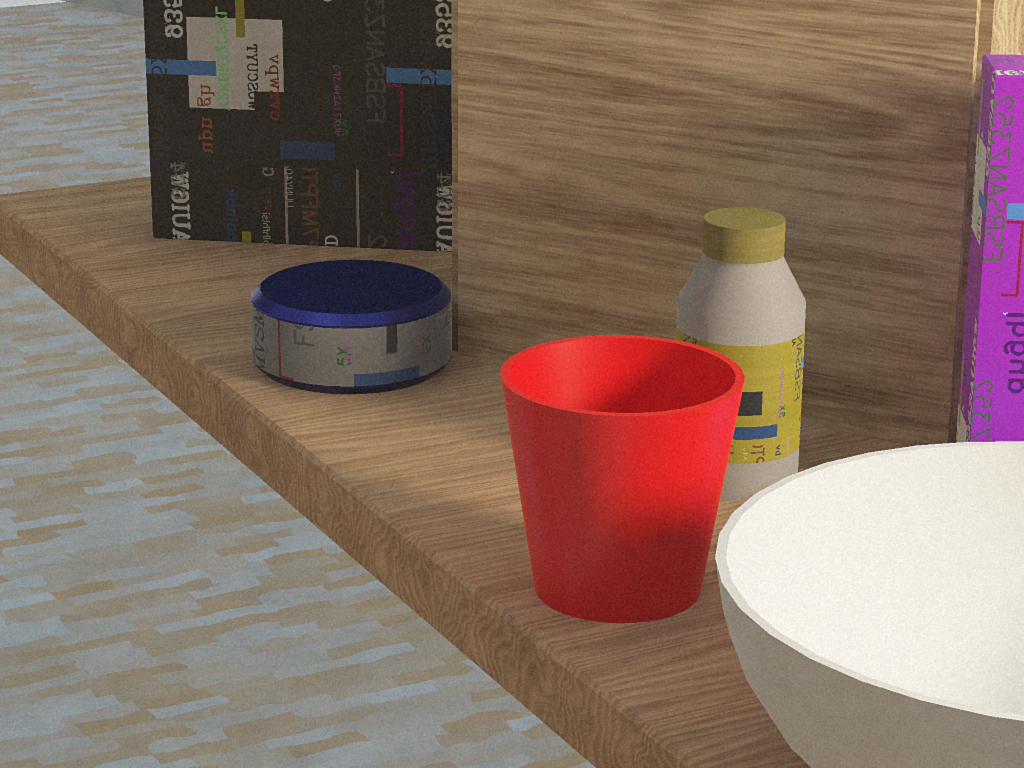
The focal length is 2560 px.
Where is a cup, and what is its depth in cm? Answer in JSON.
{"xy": [620, 471], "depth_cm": 82.2}
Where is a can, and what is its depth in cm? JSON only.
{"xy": [351, 326], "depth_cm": 104.5}
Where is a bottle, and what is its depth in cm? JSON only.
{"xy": [756, 333], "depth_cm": 93.0}
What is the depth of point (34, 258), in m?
1.287
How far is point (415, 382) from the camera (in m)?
1.067
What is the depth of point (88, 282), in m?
1.213
